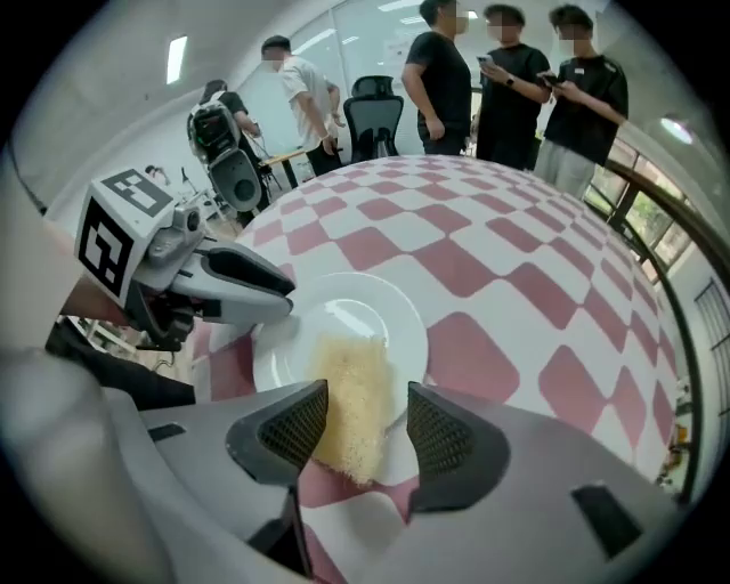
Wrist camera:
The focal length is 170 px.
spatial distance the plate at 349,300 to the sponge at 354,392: 0.088 m
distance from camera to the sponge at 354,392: 0.114 m
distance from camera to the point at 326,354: 0.131 m
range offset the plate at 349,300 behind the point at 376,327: 0.023 m
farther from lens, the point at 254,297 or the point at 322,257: the point at 322,257
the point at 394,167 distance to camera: 0.460 m
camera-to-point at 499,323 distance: 0.136 m
